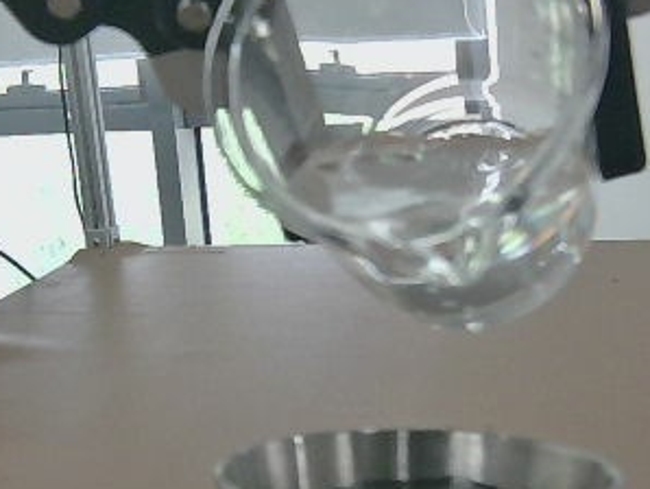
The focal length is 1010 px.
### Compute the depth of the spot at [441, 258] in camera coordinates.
~0.151 m.

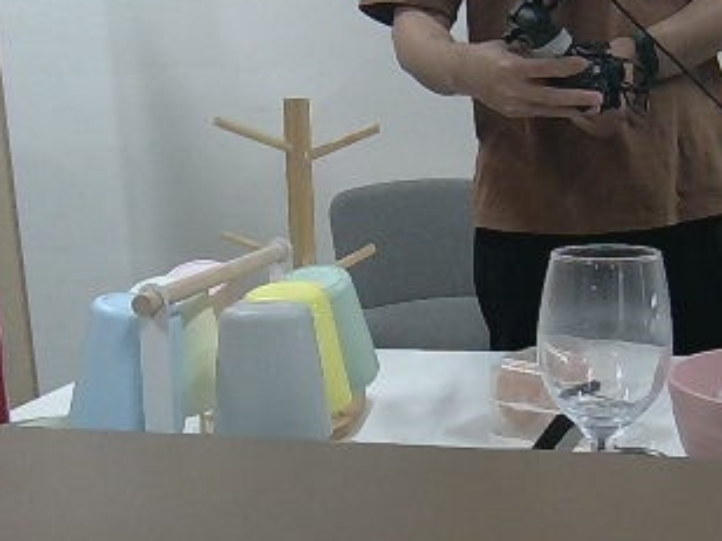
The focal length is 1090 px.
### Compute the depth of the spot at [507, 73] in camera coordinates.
~1.373 m.

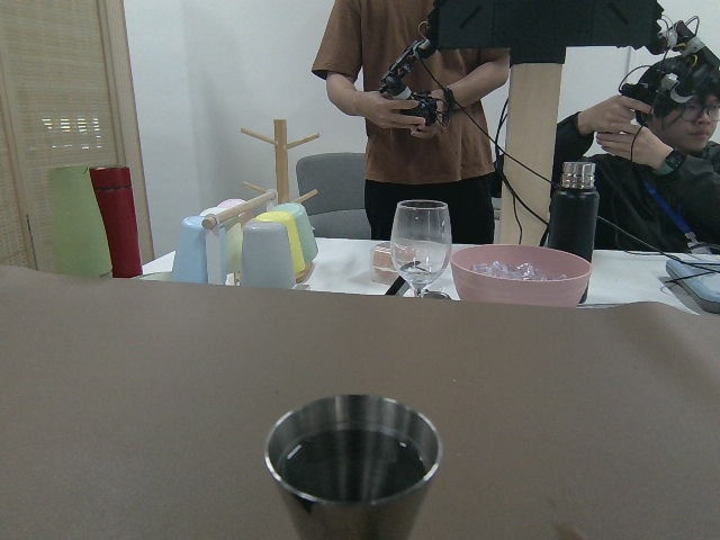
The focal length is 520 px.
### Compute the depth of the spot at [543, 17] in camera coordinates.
~1.025 m.

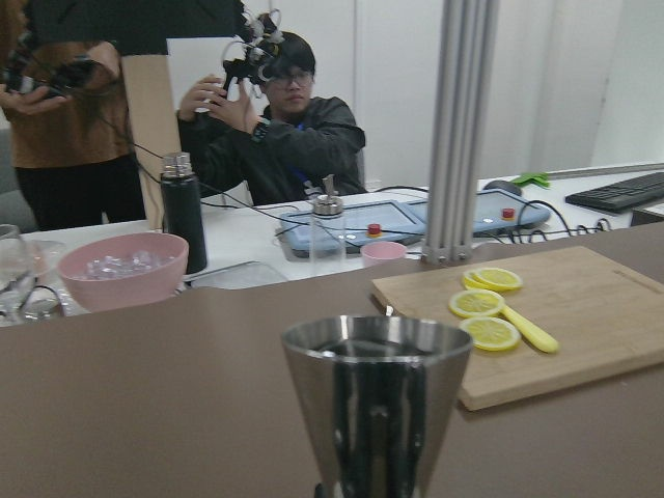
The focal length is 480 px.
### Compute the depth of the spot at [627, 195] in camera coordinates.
~1.207 m.

